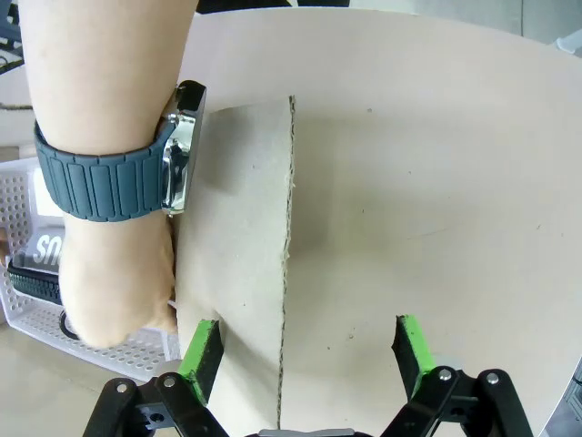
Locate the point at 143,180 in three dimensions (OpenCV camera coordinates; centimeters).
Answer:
(-6.4, -2.0, 13.1)

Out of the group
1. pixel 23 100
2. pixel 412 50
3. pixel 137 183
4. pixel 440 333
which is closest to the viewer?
pixel 137 183

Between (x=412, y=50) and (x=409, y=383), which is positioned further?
(x=412, y=50)

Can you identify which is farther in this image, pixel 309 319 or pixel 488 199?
pixel 309 319

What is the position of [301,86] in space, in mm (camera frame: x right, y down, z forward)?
(9, -121, 265)

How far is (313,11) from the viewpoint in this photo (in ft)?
0.816

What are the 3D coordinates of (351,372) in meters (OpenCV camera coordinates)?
(0.061, 0.148, 0.309)

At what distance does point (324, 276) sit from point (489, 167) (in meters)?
0.178

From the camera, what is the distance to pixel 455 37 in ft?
0.748

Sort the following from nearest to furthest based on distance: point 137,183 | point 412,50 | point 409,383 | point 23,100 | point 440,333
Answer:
point 409,383 → point 137,183 → point 412,50 → point 440,333 → point 23,100

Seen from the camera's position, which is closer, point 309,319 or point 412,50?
point 412,50

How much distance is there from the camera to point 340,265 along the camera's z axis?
0.289 metres

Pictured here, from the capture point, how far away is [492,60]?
0.225 metres

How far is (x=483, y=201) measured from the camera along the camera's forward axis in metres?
0.252

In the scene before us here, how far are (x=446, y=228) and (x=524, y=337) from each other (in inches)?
6.11

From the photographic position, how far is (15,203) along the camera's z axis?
342 millimetres

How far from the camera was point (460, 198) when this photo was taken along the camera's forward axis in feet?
0.839

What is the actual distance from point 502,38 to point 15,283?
63.6 centimetres

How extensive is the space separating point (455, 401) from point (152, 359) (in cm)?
34.0

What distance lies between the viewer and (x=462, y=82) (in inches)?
9.27

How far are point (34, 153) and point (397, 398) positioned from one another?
1.799ft

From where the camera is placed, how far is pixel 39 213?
14.07 inches

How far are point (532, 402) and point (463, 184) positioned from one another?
0.943ft
